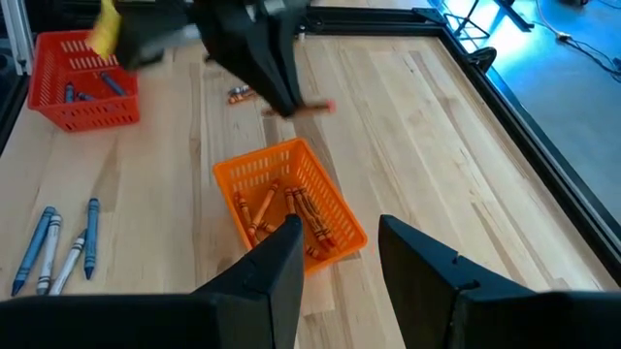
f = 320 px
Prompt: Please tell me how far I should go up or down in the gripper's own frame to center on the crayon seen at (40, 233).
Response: Down by 11.4 centimeters

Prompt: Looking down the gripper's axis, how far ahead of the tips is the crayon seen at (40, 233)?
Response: ~18.3 centimeters

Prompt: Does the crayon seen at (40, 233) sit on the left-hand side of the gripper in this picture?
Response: Yes

